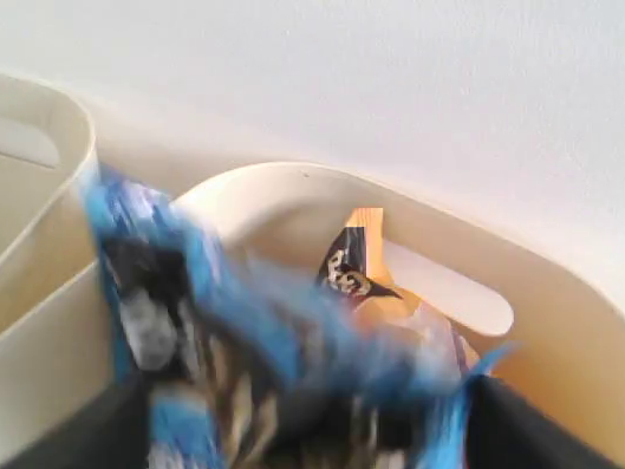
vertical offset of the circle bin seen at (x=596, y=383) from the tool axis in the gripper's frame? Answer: It's 3.3 centimeters down.
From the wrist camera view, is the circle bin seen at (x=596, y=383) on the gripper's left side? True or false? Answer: False
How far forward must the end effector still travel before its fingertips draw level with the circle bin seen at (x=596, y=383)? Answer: 6.2 centimeters or so.
